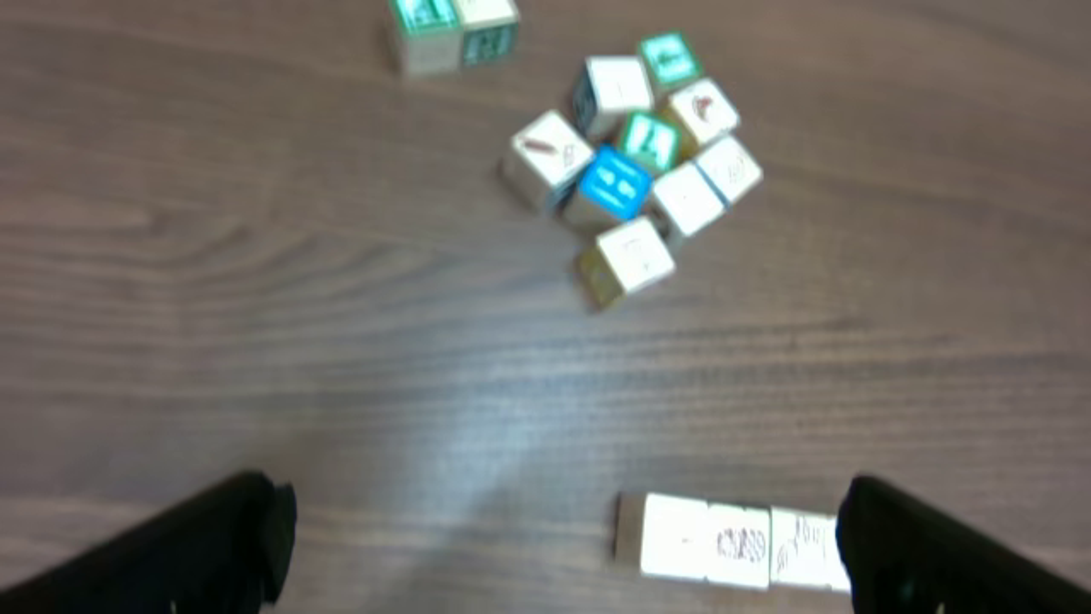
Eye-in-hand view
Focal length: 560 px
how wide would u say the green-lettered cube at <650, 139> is 30 millimeters
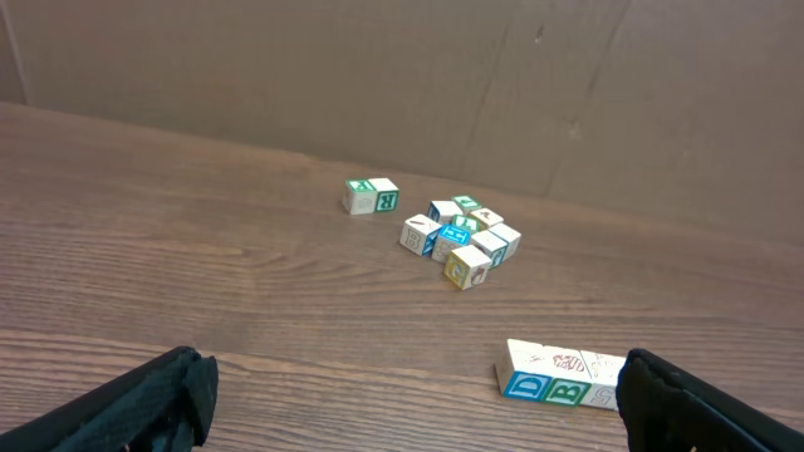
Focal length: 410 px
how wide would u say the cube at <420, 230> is 36 millimeters
